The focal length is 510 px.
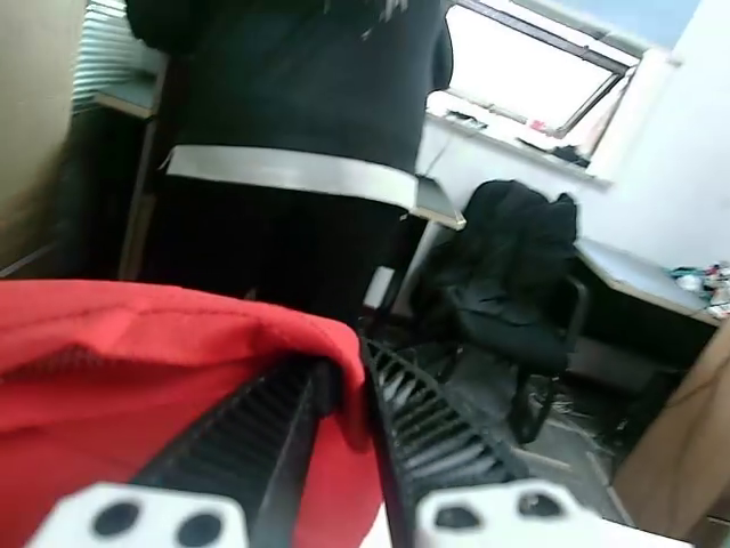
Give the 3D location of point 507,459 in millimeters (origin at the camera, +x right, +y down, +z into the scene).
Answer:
(23, 32, 90)

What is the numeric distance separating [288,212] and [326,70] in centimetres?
20.5

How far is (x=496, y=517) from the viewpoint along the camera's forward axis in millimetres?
73

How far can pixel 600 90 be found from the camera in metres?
1.903

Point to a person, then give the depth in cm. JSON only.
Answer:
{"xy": [297, 103], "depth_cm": 67.6}

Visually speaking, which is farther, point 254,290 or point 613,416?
point 613,416

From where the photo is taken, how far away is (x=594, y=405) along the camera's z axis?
2317 mm

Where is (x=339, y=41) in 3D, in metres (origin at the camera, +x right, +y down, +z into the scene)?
(-0.050, -0.305, 0.678)

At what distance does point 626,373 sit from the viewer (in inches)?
90.79

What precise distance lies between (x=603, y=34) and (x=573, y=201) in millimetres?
585

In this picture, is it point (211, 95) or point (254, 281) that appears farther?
point (254, 281)

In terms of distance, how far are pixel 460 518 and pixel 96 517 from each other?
5.1cm

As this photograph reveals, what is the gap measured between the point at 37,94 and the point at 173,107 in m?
0.385

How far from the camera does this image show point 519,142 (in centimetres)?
195.3

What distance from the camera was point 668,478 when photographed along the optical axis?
1631 millimetres

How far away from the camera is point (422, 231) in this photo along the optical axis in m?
1.884

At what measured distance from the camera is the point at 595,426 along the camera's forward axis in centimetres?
215.9

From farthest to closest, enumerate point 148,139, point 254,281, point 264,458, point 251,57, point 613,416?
1. point 613,416
2. point 148,139
3. point 254,281
4. point 251,57
5. point 264,458
